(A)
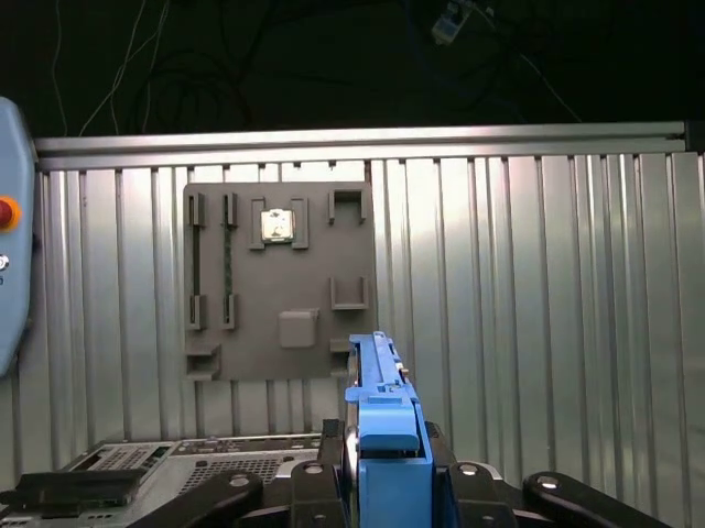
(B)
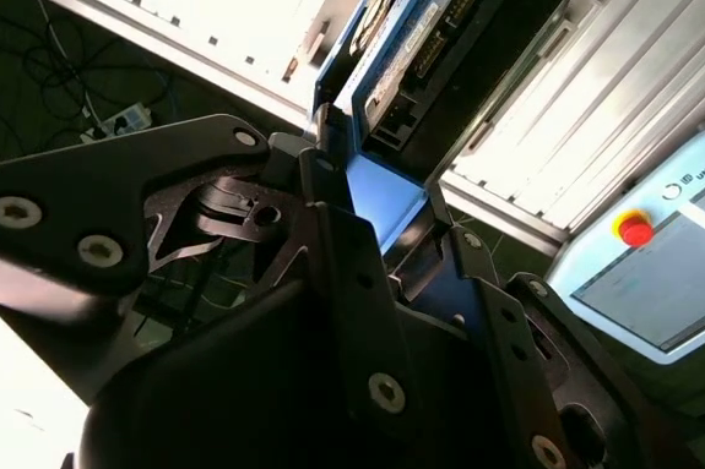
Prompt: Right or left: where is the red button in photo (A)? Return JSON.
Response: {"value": "left"}

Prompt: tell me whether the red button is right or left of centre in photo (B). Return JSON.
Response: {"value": "right"}

